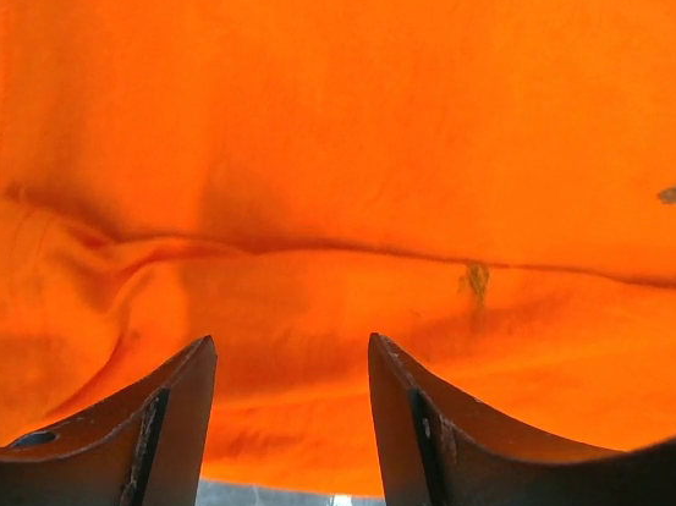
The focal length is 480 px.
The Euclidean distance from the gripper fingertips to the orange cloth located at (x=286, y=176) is 6.5 cm.
